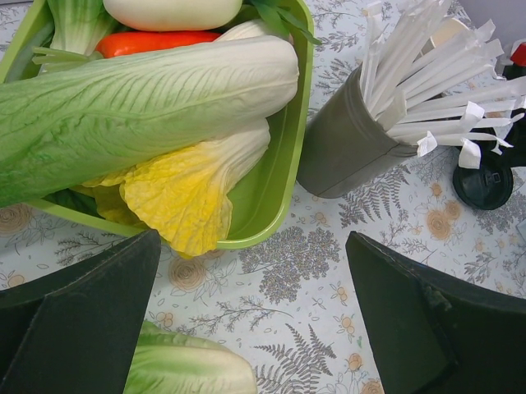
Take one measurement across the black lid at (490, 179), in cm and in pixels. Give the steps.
Physical size ≈ 9.3 cm
Endpoints: (458, 196), (510, 170)
Size in pixels = √((510 - 458)² + (196 - 170)²) = 58 px
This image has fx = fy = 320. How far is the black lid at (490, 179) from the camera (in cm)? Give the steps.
Depth = focal length × physical size / size in pixels = 320 × 9.3 / 58 = 51.3 cm
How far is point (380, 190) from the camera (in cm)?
45.7
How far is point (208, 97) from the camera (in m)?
0.250
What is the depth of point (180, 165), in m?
0.260
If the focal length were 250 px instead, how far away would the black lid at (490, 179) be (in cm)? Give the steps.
Depth = focal length × physical size / size in pixels = 250 × 9.3 / 58 = 40.1 cm
